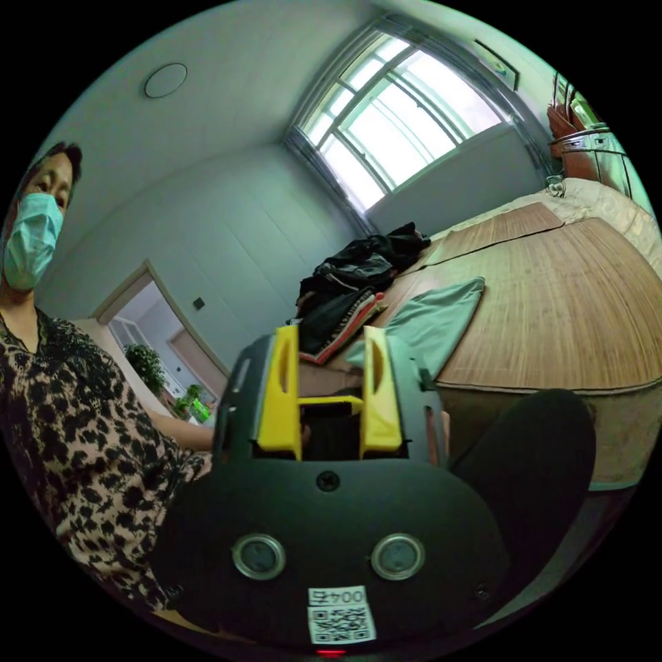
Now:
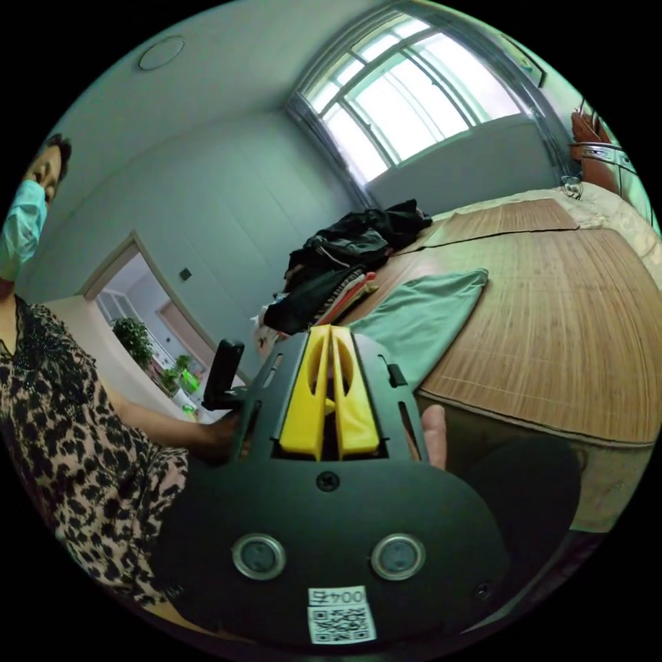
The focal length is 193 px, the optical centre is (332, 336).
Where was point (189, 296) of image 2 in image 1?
[202, 324]
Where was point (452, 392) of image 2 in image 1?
[465, 378]
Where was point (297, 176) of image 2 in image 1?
[300, 208]
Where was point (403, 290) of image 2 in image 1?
[411, 304]
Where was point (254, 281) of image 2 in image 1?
[265, 310]
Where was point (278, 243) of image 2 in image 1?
[287, 273]
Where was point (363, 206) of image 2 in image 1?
[365, 233]
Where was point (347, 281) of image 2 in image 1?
[359, 301]
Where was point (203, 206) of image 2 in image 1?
[213, 238]
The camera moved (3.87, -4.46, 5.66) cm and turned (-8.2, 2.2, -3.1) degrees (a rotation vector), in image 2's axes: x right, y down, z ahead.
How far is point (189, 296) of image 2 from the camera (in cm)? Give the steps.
Same point in image 1: (202, 324)
Lens distortion: too large to triangulate
Depth by eye ≈ 175.8 cm
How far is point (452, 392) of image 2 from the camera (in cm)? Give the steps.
Same point in image 1: (465, 378)
Lens distortion: too large to triangulate
Depth by eye ≈ 28.1 cm
